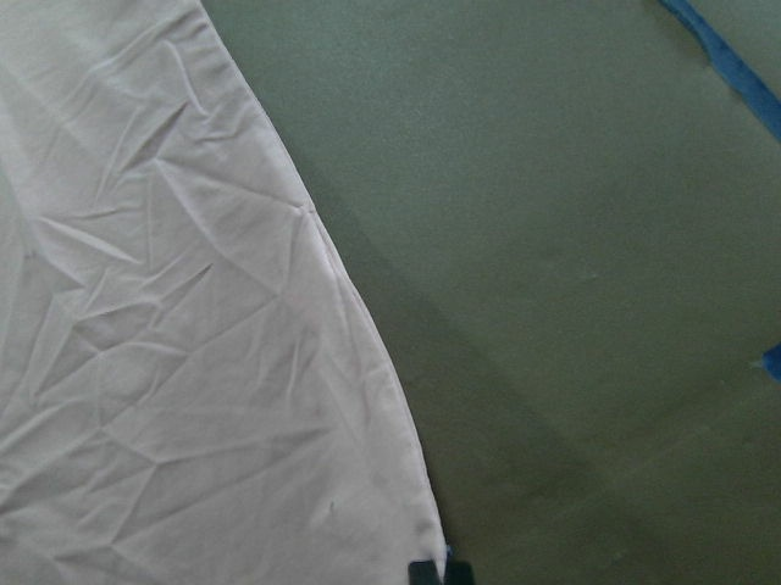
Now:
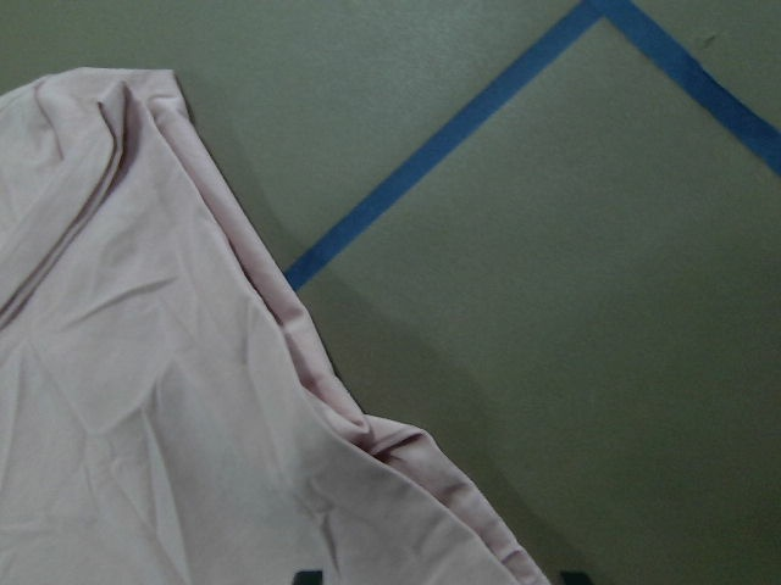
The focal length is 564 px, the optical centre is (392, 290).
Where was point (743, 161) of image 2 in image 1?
out of view
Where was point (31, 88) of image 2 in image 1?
out of view
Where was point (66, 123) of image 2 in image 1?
out of view
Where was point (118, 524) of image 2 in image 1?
out of view
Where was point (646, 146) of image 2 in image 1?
out of view
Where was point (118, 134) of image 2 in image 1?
out of view
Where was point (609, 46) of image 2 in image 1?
out of view
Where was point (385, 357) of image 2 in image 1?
out of view
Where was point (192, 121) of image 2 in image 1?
out of view
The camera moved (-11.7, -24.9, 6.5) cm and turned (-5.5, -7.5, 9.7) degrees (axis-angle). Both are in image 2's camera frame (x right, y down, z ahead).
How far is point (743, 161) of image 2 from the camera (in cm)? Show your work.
Match in image 1: out of view, so can't triangulate
Depth ≈ 18.2 cm
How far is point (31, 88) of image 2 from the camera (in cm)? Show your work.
Match in image 1: out of view, so can't triangulate
Depth ≈ 28.5 cm
